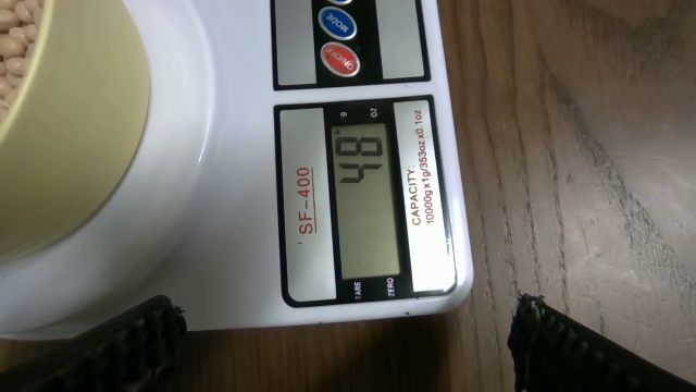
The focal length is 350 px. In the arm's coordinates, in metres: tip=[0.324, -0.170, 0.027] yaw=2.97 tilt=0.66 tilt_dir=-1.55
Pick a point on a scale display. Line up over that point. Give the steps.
Scale display: at (365, 196)
Spot straight below the gripper: (354, 313)
Gap right in the picture ≈ 0.004 m
Gap up in the picture ≈ 0.037 m
Picture right, in the arm's axes = (cos(yaw), sin(yaw)) = (cos(2.97), sin(2.97)) = (-0.985, 0.171)
Picture up, in the arm's axes = (-sin(yaw), cos(yaw)) = (-0.171, -0.985)
Move = gap right * picture right + gap up * picture up = 0.004 * (-0.985, 0.171) + 0.037 * (-0.171, -0.985) = (-0.010, -0.036) m
Target = tip + move = (0.324, -0.170) + (-0.010, -0.036) = (0.314, -0.206) m
Distance to move = sqrt((-0.010)^2 + (-0.036)^2) = 0.037 m
Lined up already (within 0.02 m)? 0.037 >= 0.02, so no
